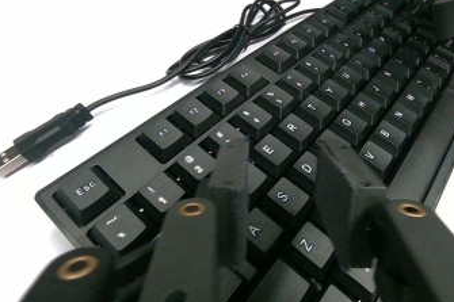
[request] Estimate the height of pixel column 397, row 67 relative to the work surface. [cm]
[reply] 1.8
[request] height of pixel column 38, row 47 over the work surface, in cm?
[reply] 0.0
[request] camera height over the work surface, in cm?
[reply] 12.4
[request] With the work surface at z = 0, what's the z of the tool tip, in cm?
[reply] 3.3
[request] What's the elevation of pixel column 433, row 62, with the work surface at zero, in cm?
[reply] 1.7
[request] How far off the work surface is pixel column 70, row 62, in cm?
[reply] 0.0
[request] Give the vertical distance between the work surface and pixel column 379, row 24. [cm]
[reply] 1.9
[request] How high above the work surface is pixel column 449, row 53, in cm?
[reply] 1.7
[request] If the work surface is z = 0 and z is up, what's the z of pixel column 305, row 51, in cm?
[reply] 1.8
